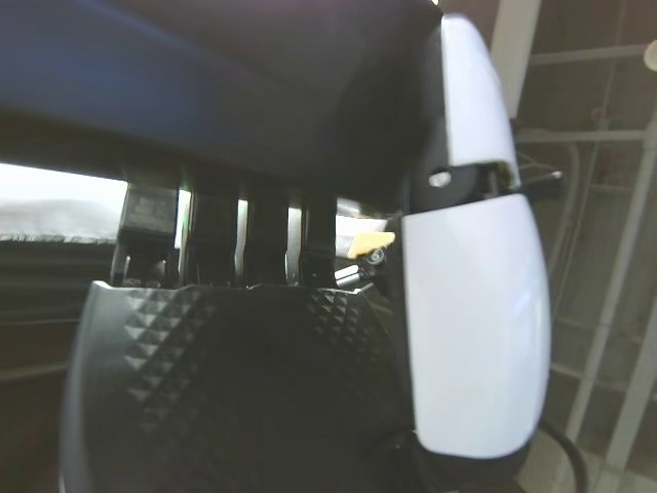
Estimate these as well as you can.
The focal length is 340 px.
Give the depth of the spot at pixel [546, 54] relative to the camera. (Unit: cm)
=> About 187.4 cm.
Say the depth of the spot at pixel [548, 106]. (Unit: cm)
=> About 193.2 cm.
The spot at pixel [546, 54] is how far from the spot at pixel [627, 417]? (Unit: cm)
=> About 200.6 cm.
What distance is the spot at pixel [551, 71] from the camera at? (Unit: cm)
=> About 189.8 cm.
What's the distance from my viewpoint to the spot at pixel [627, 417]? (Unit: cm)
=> About 170.2 cm.
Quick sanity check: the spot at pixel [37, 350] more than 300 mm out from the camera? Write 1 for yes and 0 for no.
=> 1
